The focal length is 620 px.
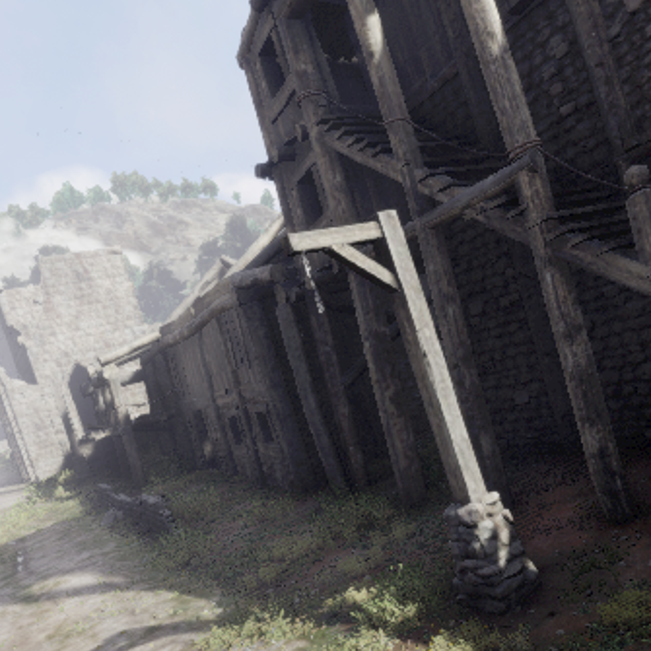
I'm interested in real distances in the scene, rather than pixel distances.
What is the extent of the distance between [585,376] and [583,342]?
449mm

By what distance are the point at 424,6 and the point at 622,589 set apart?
11002 mm

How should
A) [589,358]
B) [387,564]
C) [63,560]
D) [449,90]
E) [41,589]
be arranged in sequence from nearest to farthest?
[589,358] → [387,564] → [449,90] → [41,589] → [63,560]

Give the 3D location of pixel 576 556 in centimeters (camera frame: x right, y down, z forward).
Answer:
(320, 296, 735)

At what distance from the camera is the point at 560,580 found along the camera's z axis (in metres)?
6.98

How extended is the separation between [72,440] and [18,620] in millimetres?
18097

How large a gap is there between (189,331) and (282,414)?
22.0 ft

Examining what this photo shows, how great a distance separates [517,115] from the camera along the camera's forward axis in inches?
327

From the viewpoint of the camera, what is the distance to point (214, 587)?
10836mm

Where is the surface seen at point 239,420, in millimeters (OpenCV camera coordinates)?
(-2452, 2918, 18969)

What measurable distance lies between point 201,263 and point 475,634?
7141cm

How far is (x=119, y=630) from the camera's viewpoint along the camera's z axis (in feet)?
32.7

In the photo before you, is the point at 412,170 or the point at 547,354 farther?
the point at 547,354

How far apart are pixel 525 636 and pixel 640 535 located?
2.47 metres

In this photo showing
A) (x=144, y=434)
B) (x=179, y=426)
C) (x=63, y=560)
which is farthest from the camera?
(x=144, y=434)

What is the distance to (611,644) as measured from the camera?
209 inches

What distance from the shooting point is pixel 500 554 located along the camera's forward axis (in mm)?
6842

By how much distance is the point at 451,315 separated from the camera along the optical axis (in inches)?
398

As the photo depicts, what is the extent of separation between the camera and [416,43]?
12839 mm

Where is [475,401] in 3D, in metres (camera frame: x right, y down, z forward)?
(2.52, 1.28, 10.05)

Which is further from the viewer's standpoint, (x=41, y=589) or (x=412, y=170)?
(x=41, y=589)

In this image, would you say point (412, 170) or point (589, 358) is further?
point (412, 170)

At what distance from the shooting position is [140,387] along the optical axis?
118ft
